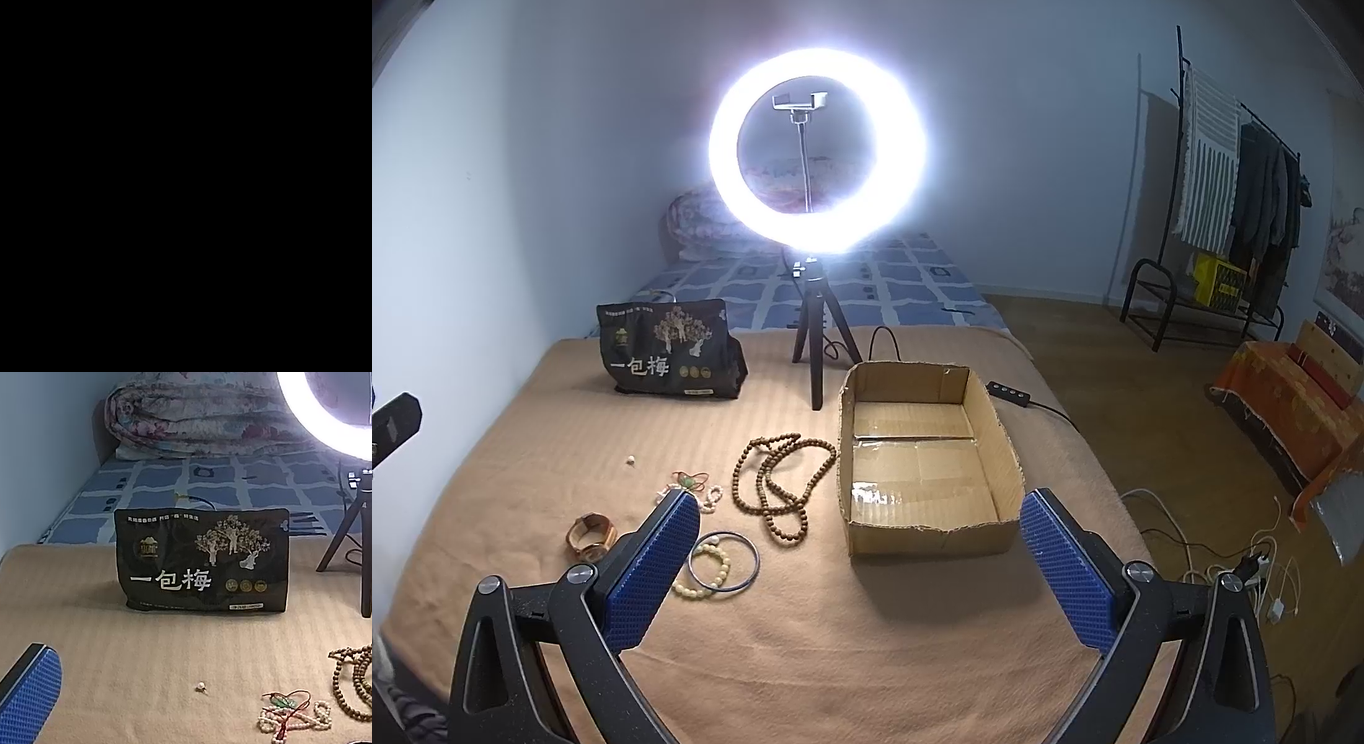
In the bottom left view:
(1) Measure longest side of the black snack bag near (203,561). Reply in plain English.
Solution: About 23.6 centimetres, I think.
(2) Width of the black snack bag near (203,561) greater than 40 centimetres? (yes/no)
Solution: No.
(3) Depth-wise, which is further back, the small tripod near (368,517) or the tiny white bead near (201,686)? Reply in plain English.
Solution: The small tripod is further away.
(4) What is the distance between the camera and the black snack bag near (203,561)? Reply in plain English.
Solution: Estimated at 54.8 centimetres.
